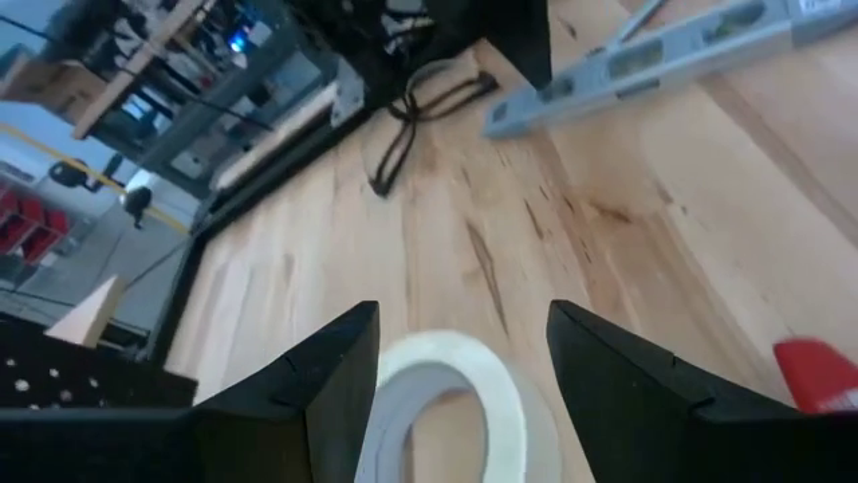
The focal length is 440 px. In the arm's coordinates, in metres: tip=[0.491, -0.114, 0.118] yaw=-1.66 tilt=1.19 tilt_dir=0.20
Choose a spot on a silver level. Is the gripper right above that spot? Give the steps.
Silver level: pixel (746, 31)
Where the gripper would land: (626, 449)
Gap right in the picture ~ 0.132 m
Gap up in the picture ~ 0.186 m
Picture right, in the arm's axes = (cos(yaw), sin(yaw)) = (cos(-1.66), sin(-1.66)) = (-0.089, -0.996)
Picture up, in the arm's axes = (-sin(yaw), cos(yaw)) = (0.996, -0.089)
Move = gap right * picture right + gap up * picture up = 0.132 * (-0.089, -0.996) + 0.186 * (0.996, -0.089) = (0.174, -0.148) m
Target = tip + move = (0.491, -0.114) + (0.174, -0.148) = (0.665, -0.262) m
Distance to move = sqrt(0.174**2 + (-0.148)**2) = 0.228 m
Lined up (within 0.02 m)? 0.228 >= 0.02, so no
